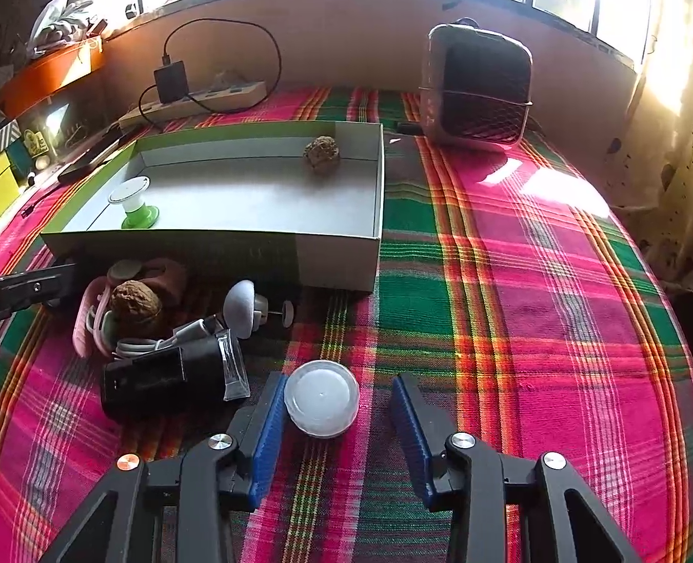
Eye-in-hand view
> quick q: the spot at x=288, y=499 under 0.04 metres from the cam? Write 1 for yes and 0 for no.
0
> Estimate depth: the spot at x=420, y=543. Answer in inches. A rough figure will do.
3 inches
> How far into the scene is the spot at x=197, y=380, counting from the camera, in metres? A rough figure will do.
0.10 metres
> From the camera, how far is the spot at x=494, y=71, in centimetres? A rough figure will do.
22 centimetres
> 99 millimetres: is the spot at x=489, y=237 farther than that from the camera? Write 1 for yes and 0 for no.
1
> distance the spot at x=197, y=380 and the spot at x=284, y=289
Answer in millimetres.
68 millimetres
